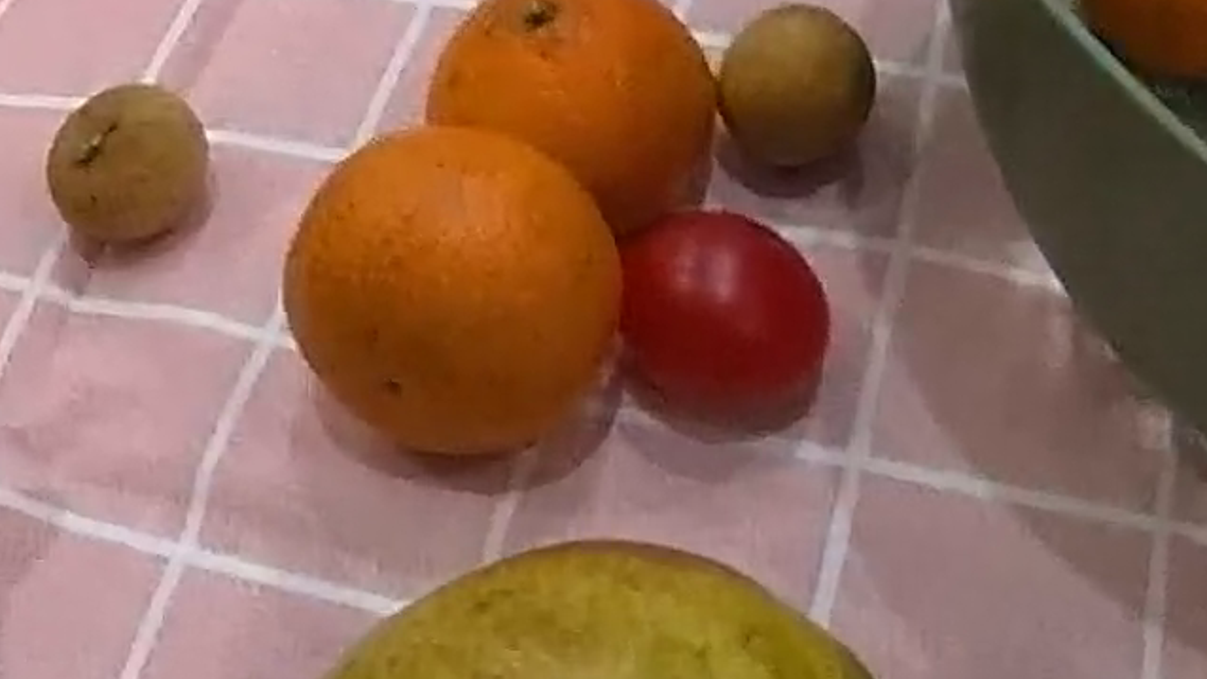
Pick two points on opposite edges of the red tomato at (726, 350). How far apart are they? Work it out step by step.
Real size ≈ 3.1 cm
Endpoints: (726, 210), (726, 430)
Size in pixels = 430 - 210 = 220 px
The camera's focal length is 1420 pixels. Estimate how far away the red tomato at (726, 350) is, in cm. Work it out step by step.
Depth = focal length * real size / size in pixels = 1420 * 3.1 / 220 = 20.0 cm
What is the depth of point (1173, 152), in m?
0.130
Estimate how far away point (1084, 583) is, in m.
0.193
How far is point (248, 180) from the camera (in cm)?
24.0
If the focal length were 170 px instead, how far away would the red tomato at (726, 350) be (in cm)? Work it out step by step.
Depth = focal length * real size / size in pixels = 170 * 3.1 / 220 = 2.4 cm
